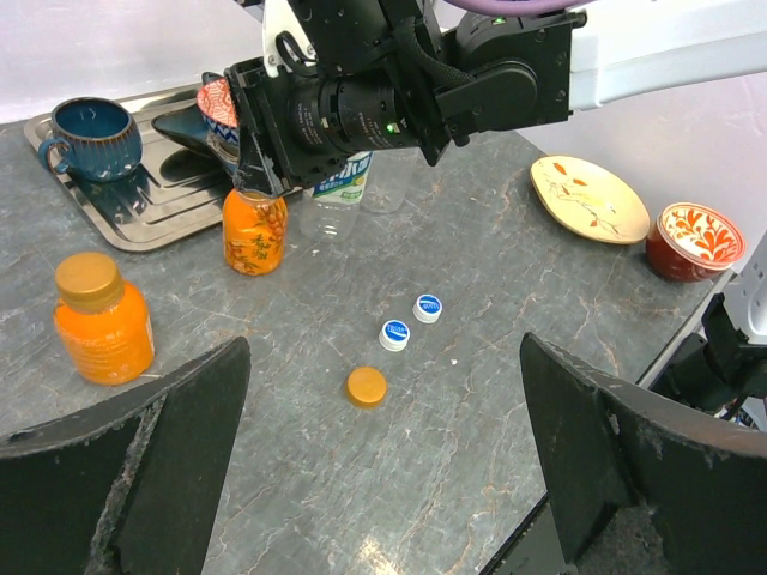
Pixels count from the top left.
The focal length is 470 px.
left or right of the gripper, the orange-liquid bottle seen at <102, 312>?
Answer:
Left
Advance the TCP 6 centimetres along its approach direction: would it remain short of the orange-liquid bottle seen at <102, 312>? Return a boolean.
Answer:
True
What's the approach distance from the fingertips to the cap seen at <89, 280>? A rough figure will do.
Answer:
0.13 metres
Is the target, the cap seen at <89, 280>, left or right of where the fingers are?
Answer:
Left
